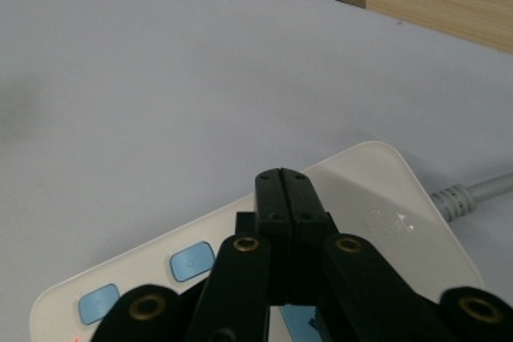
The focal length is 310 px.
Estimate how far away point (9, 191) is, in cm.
18.5
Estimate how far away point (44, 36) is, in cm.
22.2
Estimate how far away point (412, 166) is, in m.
0.15
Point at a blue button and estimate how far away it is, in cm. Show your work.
Location: (191, 261)
Opposite edges: (173, 270), (211, 252)
Size in the image = √((211 − 173)² + (270 − 252)²) = 42 px
True size ≈ 1.7 cm
Distance from the camera = focal length × true size / size in the image = 310 × 1.7 / 42 = 12.5 cm
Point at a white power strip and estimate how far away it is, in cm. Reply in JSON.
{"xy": [375, 198], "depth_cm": 11.8}
